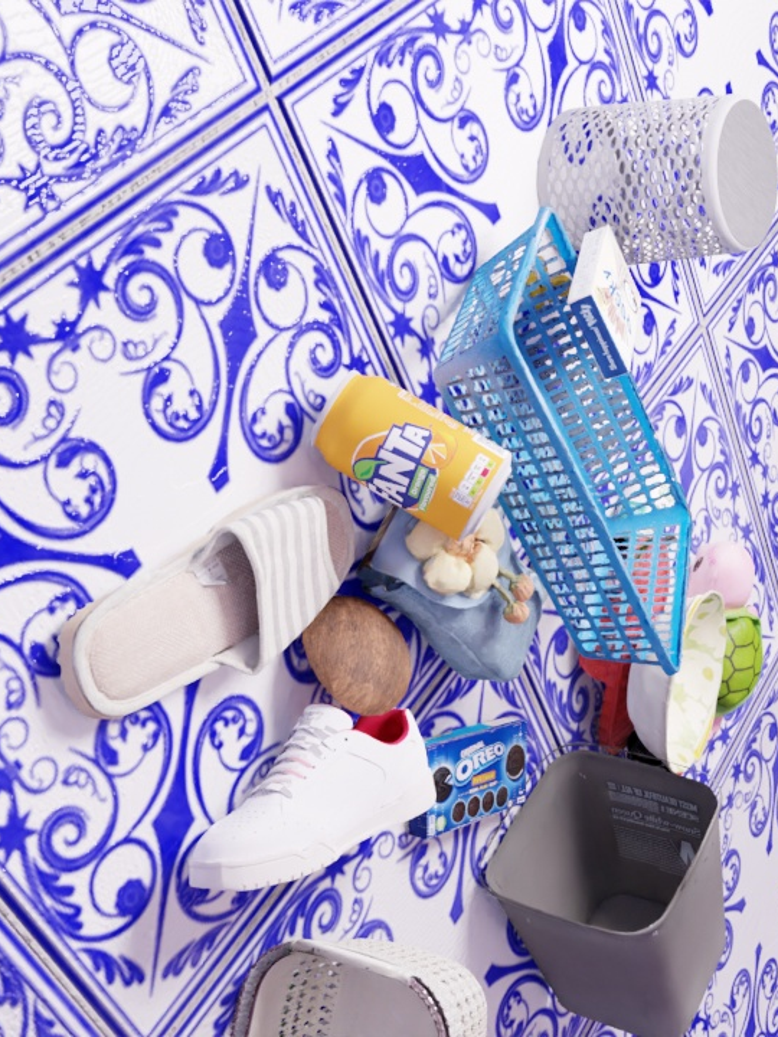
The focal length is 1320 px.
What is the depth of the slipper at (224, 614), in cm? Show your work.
Edge pixels: (72, 702), (353, 523)
Physical size across the line of sight ≈ 23.6 cm
Apparent size = √((353 − 72)² + (702 − 523)²) = 333 px
Distance = focal length × physical size ÷ apparent size = 1320 × 23.6 ÷ 333 = 93.5 cm
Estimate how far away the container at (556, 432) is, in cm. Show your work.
Edge pixels: (491, 257), (675, 671)
Physical size across the line of sight ≈ 40.0 cm
Apparent size = √((675 − 491)² + (671 − 257)²) = 453 px
Distance = focal length × physical size ÷ apparent size = 1320 × 40.0 ÷ 453 = 116.6 cm
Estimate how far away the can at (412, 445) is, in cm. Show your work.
Edge pixels: (328, 405), (495, 502)
Physical size across the line of sight ≈ 14.8 cm
Apparent size = √((495 − 328)² + (502 − 405)²) = 193 px
Distance = focal length × physical size ÷ apparent size = 1320 × 14.8 ÷ 193 = 101.2 cm
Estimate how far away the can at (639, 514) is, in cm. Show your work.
Edge pixels: (637, 458), (637, 567)
Physical size across the line of sight ≈ 11.5 cm
Apparent size = 567 − 458 = 109 px
Distance = focal length × physical size ÷ apparent size = 1320 × 11.5 ÷ 109 = 139.3 cm
